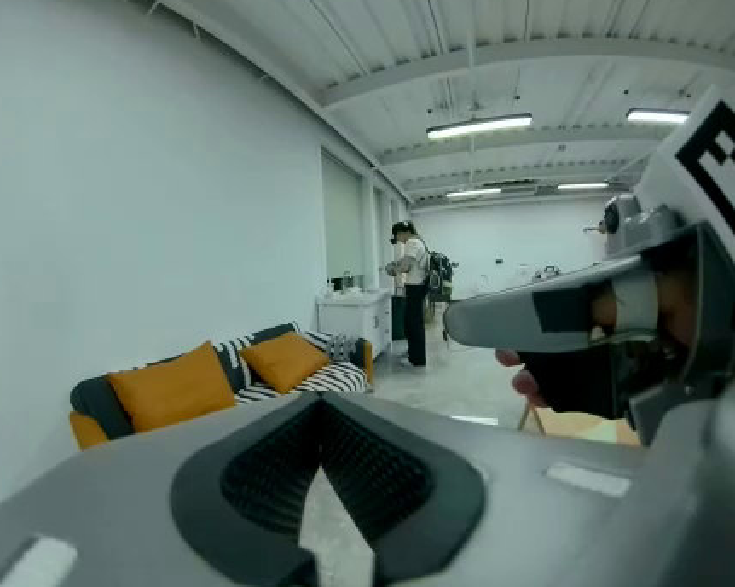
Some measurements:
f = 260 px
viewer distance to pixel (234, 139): 1.5 meters
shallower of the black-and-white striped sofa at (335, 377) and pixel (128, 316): pixel (128, 316)
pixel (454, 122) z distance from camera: 3.0 meters
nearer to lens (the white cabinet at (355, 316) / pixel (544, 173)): the white cabinet at (355, 316)
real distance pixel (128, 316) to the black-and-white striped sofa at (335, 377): 1.2 meters
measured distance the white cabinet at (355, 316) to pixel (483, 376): 1.5 meters
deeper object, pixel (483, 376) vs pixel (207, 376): pixel (483, 376)
